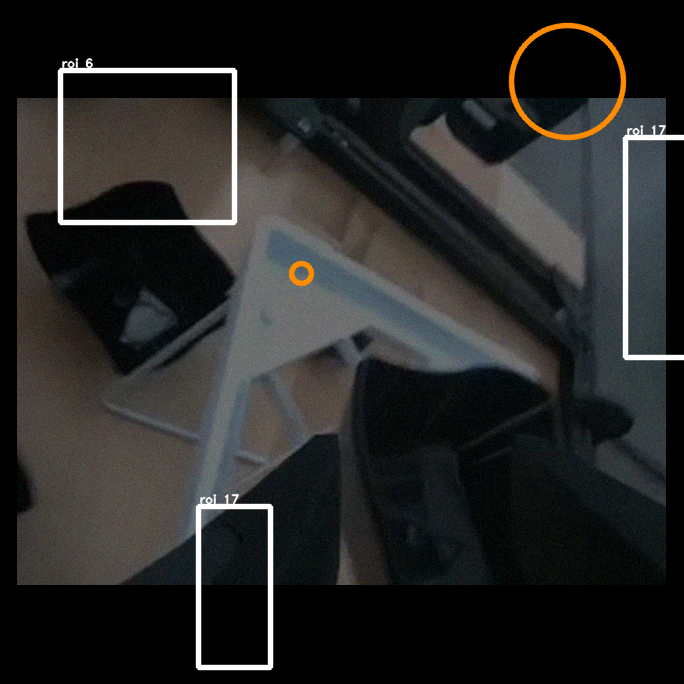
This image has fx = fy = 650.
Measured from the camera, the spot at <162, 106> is 41.4 centimetres away.
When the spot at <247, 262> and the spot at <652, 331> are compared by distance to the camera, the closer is the spot at <247, 262>.
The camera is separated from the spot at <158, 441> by 32.6 centimetres.
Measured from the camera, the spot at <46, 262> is 30.0 centimetres away.
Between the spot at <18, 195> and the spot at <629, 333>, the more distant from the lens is the spot at <629, 333>.
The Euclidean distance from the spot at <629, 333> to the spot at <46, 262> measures 282.7 centimetres.
